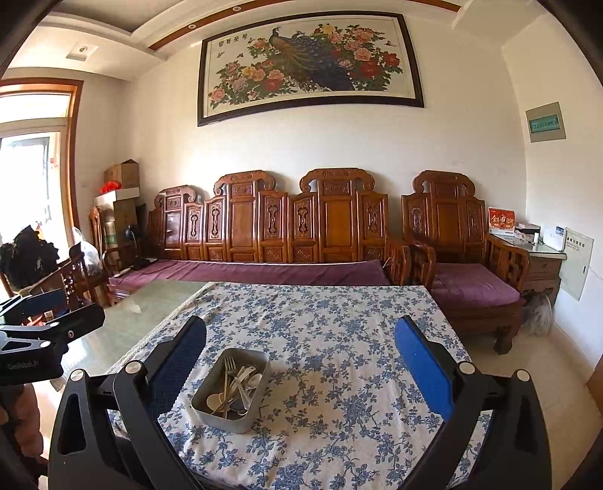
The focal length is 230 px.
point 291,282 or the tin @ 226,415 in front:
tin @ 226,415
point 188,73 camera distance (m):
1.49
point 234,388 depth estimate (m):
0.44
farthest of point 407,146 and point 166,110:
point 166,110
